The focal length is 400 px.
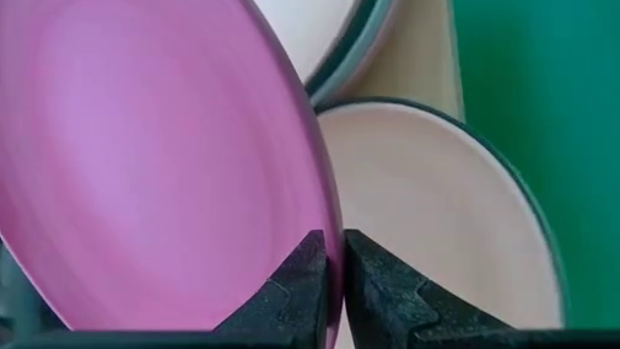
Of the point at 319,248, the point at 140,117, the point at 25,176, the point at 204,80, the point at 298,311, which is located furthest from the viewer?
the point at 25,176

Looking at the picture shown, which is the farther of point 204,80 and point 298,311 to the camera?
point 204,80

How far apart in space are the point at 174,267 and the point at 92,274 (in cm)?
5.5

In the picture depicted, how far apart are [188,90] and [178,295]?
9.1 centimetres

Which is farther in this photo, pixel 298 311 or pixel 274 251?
pixel 274 251

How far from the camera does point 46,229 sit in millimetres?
195

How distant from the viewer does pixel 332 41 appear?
20.1 cm

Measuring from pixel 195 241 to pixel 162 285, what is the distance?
0.03m

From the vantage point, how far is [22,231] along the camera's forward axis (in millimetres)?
194

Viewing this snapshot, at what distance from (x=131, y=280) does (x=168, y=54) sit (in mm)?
111

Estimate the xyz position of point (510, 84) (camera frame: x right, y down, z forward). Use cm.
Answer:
(16.7, -7.5, 33.7)

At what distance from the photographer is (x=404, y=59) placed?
9.10 inches

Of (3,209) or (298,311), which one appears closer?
(298,311)

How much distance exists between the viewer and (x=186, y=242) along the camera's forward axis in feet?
0.54

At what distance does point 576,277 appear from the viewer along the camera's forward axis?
0.29 meters

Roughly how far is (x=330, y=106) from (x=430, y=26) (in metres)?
0.07

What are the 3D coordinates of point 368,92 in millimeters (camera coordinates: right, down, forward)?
(35, -49, 243)

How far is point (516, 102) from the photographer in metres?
0.33

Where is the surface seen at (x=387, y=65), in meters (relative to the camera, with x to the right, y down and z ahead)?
(0.045, -0.064, 0.237)

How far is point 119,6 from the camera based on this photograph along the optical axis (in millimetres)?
132

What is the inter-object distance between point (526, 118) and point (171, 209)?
0.29 m

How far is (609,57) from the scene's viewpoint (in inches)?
11.57

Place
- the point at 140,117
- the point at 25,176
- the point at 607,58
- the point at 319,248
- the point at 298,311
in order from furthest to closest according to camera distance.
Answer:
the point at 607,58 > the point at 25,176 > the point at 140,117 > the point at 319,248 > the point at 298,311
